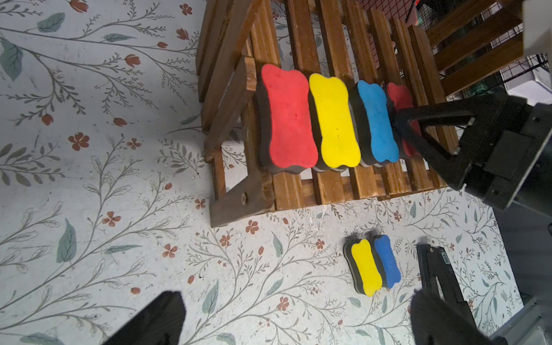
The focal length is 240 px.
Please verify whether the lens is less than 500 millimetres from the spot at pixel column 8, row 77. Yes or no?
yes

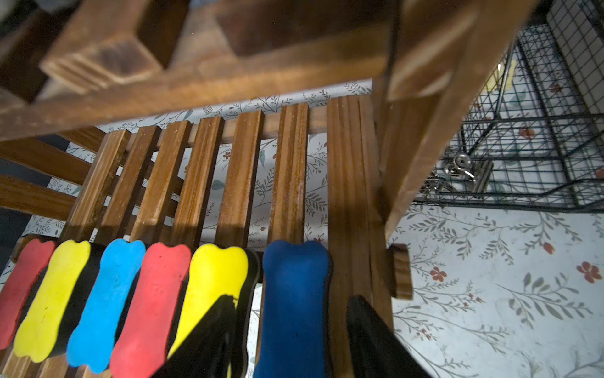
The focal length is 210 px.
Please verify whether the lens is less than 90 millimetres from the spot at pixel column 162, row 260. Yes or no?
no

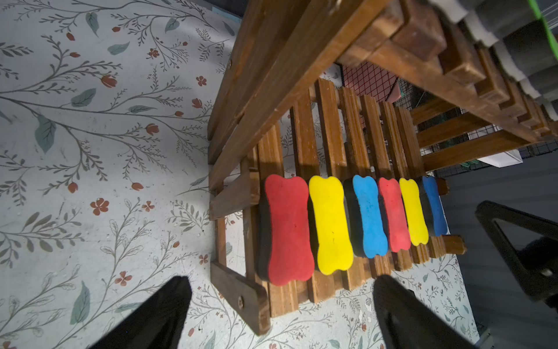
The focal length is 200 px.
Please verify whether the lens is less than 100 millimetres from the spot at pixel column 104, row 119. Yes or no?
no

